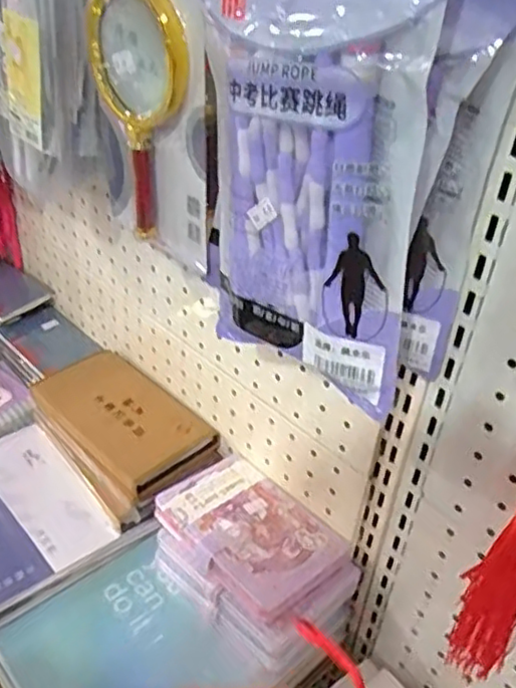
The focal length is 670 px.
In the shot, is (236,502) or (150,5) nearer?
(150,5)

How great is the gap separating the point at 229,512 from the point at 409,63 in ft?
1.322

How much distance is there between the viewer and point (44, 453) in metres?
0.698

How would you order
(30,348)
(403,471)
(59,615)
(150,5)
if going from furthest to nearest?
1. (30,348)
2. (59,615)
3. (403,471)
4. (150,5)

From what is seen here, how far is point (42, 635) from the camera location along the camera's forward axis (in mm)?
567

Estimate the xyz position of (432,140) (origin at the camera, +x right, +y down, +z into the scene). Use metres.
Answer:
(0.087, -0.103, 0.338)

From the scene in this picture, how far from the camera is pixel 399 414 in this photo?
489mm

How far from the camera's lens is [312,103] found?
315 millimetres

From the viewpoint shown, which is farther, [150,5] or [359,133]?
[150,5]

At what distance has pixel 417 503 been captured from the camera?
0.503 meters

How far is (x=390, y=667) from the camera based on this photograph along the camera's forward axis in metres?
0.581

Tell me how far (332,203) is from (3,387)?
1.765 feet

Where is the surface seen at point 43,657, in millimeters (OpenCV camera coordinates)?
(-178, 260, 558)

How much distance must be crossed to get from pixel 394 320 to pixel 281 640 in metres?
0.302

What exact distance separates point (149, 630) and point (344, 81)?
47.8 cm

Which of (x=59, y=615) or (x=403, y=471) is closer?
(x=403, y=471)

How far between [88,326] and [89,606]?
0.332 meters

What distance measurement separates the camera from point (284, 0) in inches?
12.39

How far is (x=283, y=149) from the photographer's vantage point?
0.349 metres

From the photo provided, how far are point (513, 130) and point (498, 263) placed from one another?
2.86 inches

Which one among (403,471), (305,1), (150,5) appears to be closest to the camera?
(305,1)

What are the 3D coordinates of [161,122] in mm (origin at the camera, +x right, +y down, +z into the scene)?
(-63, -145, 430)

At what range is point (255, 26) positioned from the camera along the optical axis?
33.0 centimetres
